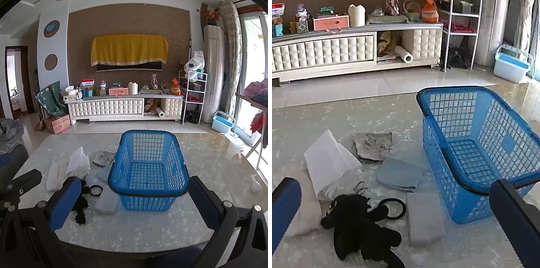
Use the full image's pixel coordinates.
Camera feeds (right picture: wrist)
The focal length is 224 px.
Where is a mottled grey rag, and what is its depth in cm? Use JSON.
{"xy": [374, 146], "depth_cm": 47.2}
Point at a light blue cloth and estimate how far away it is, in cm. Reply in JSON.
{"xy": [400, 177], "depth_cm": 40.2}
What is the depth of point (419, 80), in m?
1.715
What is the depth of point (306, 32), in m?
1.445
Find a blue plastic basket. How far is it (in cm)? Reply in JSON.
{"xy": [485, 154], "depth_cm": 45.2}
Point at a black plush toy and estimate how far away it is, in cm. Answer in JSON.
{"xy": [365, 230], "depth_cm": 27.4}
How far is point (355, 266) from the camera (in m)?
0.262
